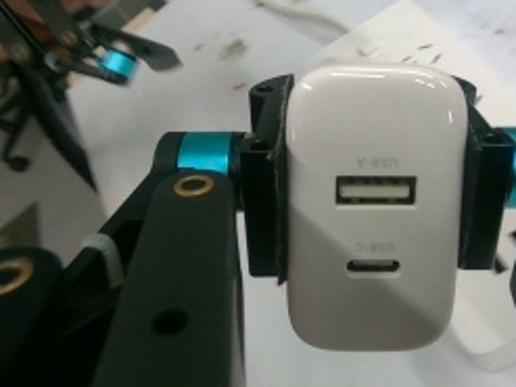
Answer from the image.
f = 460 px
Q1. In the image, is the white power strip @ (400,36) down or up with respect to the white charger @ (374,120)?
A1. Up

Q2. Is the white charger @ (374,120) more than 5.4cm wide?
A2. Nope

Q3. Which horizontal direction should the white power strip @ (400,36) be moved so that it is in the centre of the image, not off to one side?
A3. Left

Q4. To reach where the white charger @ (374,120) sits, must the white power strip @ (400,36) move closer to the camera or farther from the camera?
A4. Closer

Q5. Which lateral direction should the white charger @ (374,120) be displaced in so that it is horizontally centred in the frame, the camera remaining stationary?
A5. Left

